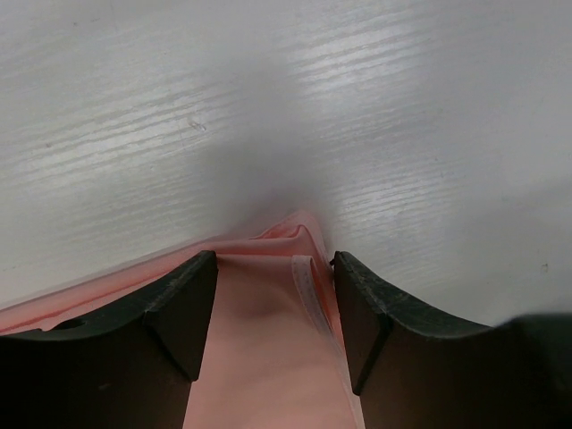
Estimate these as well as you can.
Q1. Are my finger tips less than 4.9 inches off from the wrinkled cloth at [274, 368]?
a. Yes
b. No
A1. a

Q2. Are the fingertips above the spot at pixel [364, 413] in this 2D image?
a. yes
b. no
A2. a

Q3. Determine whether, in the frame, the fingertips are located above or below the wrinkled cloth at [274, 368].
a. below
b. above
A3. b

